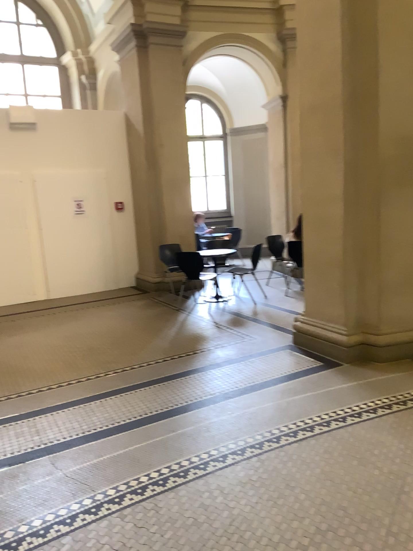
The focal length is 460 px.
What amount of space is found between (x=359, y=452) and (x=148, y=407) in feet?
4.90

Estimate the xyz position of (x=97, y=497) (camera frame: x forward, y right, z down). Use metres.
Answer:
(2.33, -0.56, 1.13)

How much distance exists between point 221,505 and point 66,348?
3.06m

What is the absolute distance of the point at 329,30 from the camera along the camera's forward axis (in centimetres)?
373

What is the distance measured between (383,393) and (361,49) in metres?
2.70

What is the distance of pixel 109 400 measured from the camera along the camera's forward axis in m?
3.49

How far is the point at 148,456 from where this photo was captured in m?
2.68

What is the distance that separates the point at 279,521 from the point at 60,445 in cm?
147

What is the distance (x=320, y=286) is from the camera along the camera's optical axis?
425 centimetres

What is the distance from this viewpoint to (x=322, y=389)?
3436mm

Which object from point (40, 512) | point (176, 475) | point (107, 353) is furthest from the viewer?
point (107, 353)

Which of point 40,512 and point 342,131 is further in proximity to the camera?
point 342,131

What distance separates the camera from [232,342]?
4.71 meters

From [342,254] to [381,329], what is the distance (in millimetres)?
731

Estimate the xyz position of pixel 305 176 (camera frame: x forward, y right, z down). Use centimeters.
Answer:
(419, 89, -89)

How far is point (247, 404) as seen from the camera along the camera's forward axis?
3.27 m

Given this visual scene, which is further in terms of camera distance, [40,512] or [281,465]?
[281,465]

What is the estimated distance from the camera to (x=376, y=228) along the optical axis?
3854 millimetres

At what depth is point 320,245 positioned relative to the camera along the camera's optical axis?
164 inches

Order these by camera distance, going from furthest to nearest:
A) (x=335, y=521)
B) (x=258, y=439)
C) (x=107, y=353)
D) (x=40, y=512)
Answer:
(x=107, y=353)
(x=258, y=439)
(x=40, y=512)
(x=335, y=521)

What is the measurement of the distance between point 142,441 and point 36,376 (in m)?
1.64

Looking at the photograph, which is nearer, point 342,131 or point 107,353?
point 342,131

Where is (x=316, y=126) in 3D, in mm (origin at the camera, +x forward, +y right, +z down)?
(3973, 941, -1269)
